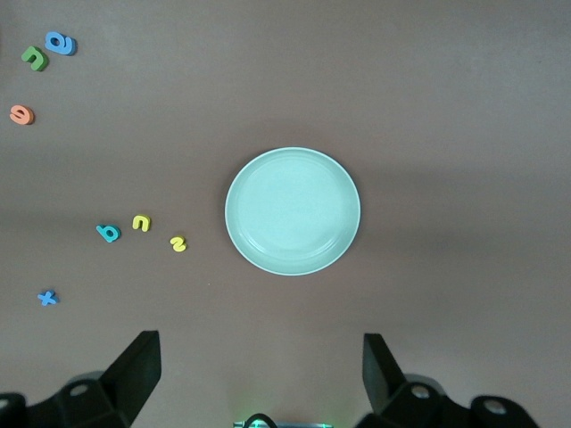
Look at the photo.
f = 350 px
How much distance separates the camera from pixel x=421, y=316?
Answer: Around 23.3 inches
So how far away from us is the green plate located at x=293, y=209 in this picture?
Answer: Around 20.7 inches
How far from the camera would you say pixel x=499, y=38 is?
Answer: Around 17.8 inches
